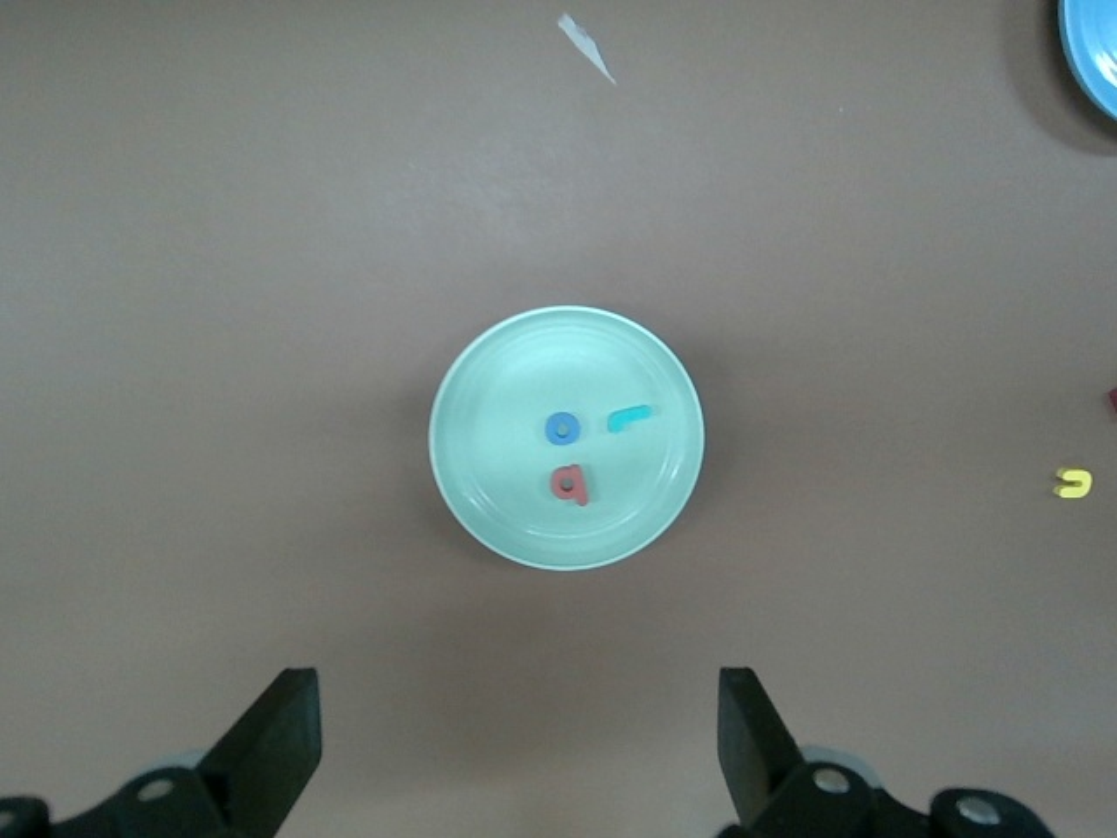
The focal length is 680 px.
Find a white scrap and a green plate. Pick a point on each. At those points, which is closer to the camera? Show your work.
White scrap: pixel (580, 34), depth ≈ 45.1 cm
Green plate: pixel (568, 437), depth ≈ 50.5 cm
Depths: 45.1 < 50.5
Closer: white scrap
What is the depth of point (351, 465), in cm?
51.0
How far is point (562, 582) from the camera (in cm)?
53.9
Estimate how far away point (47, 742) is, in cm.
55.0
